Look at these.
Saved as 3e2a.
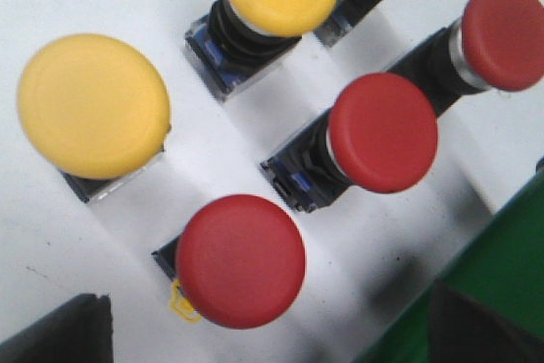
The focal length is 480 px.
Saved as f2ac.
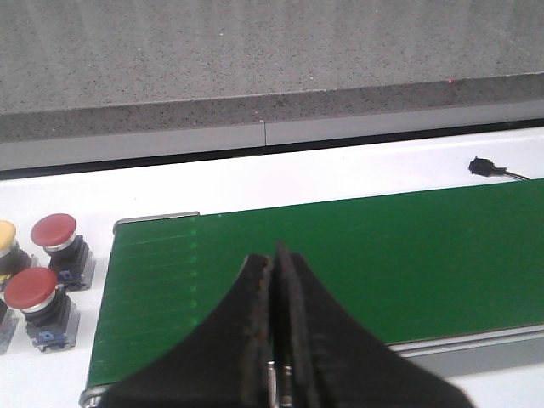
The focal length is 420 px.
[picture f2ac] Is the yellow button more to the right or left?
left
